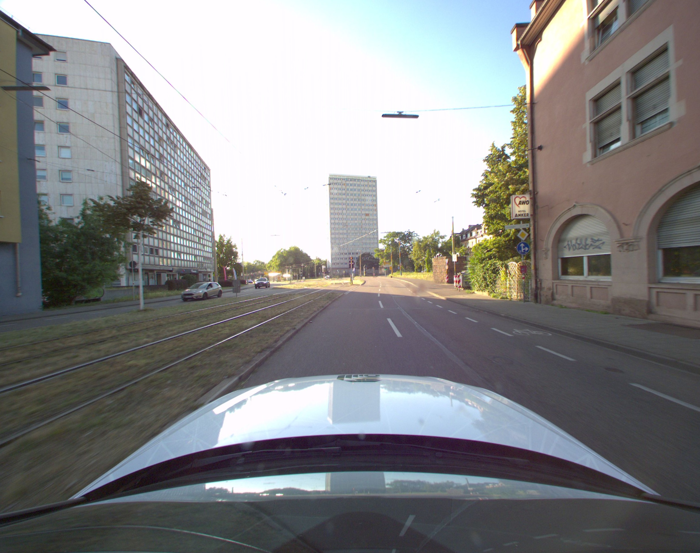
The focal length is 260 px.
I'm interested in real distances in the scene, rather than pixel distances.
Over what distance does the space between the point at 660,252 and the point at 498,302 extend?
256 inches

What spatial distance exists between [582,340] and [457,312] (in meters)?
4.92

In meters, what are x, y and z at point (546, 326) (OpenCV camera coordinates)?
(5.44, 1.43, 7.43)

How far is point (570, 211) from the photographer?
10120mm

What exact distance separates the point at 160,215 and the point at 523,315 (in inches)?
628

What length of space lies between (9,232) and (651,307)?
26.9 m

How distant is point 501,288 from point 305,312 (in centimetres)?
1167

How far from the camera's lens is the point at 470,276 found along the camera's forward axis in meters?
19.0

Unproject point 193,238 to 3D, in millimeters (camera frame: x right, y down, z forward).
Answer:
(-36112, -8054, 58662)

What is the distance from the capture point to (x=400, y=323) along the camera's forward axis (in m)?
8.58

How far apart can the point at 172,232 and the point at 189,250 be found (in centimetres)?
814

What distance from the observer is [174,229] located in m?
49.0

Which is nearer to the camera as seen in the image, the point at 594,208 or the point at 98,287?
the point at 594,208

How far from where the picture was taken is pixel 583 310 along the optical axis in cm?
956

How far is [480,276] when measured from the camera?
17.5 m

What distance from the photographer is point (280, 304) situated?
1466cm

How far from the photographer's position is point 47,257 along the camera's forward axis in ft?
57.5

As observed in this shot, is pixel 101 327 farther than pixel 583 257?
No

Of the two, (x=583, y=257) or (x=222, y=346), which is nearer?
(x=222, y=346)

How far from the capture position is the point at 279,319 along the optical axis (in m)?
8.62

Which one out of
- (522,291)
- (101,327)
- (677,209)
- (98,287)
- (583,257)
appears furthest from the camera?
(98,287)

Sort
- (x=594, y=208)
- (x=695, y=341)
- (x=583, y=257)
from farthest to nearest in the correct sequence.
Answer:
(x=583, y=257), (x=594, y=208), (x=695, y=341)

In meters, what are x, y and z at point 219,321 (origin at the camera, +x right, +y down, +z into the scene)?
(-4.81, 1.62, 9.29)
